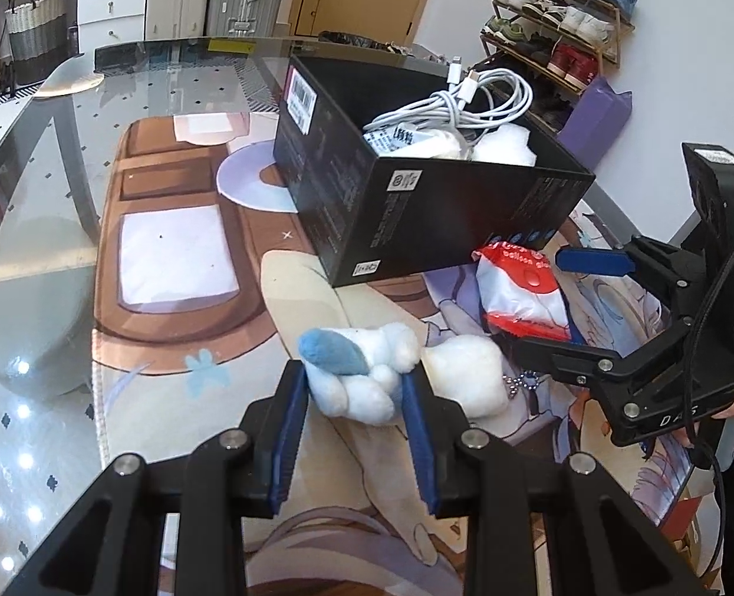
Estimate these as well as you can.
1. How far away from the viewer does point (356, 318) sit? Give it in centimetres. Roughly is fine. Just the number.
17
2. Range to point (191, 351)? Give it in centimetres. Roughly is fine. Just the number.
13
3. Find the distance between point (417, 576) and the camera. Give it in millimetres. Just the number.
103
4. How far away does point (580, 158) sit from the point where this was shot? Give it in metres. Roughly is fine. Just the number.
1.23
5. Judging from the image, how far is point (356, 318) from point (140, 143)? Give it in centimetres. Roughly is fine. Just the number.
19
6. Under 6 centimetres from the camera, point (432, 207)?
no
